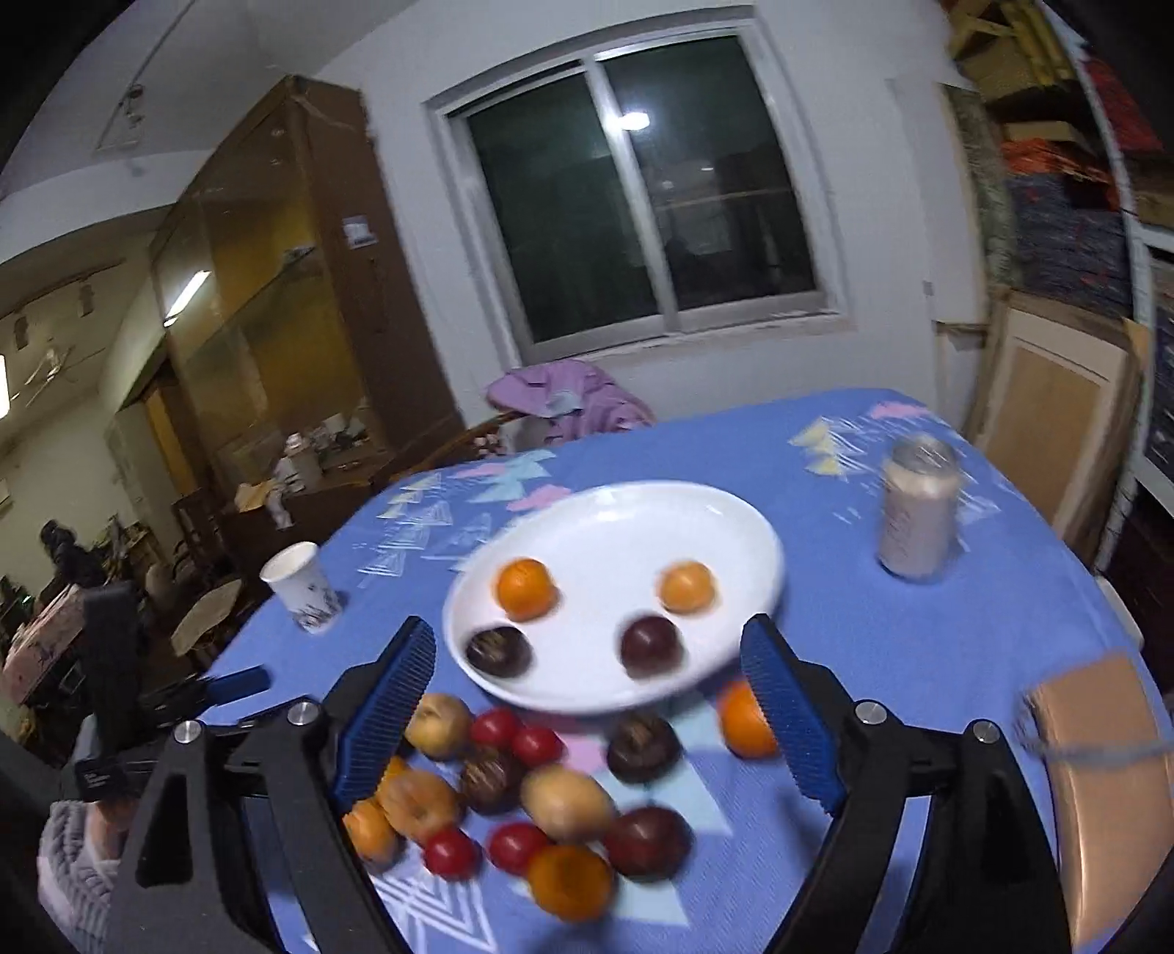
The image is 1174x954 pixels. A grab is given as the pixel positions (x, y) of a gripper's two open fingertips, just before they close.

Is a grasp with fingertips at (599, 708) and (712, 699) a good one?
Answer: No

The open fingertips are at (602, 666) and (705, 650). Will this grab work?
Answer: Yes

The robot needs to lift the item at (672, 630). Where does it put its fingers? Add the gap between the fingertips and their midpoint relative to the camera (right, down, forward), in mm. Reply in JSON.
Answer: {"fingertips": [[606, 659], [702, 654]], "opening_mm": 62, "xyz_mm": [40, 98, 268]}

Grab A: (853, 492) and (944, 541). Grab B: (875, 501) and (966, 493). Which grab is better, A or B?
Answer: B

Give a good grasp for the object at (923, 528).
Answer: [[868, 487], [974, 501]]

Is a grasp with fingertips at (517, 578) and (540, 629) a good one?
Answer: Yes

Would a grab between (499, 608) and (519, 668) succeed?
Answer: No

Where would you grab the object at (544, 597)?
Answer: [[495, 617], [564, 588]]

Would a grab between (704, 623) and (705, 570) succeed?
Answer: Yes

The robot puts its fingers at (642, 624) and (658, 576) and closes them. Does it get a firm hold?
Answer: No

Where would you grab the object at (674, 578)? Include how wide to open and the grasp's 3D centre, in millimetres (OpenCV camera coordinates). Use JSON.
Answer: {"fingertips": [[651, 597], [728, 595]], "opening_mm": 56, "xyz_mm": [70, 68, 309]}

